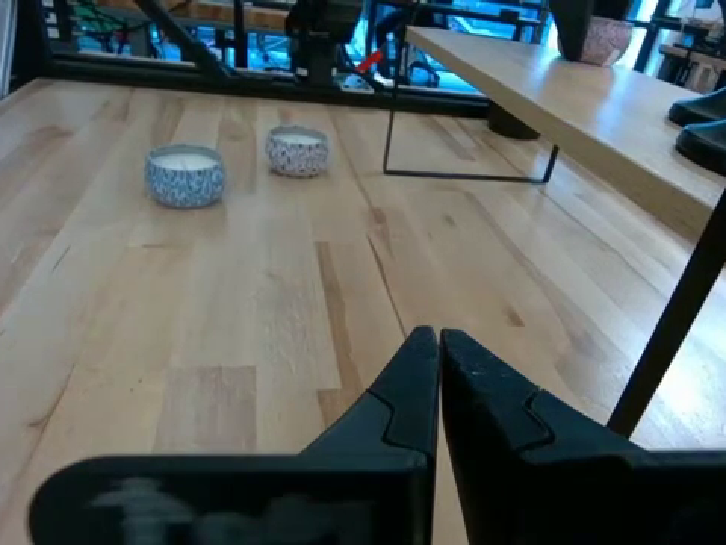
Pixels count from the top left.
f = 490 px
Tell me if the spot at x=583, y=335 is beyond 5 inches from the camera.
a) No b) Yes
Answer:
b) Yes
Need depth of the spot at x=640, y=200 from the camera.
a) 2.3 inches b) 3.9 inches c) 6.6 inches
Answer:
c) 6.6 inches
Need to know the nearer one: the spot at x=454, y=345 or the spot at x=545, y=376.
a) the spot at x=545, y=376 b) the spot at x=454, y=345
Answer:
b) the spot at x=454, y=345
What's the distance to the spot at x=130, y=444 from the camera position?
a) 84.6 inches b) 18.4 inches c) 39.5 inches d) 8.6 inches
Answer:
d) 8.6 inches
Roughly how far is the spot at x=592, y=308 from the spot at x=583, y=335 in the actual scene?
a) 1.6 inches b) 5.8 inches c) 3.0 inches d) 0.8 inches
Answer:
a) 1.6 inches
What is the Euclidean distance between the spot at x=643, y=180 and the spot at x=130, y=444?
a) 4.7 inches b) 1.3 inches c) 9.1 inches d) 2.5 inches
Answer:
c) 9.1 inches
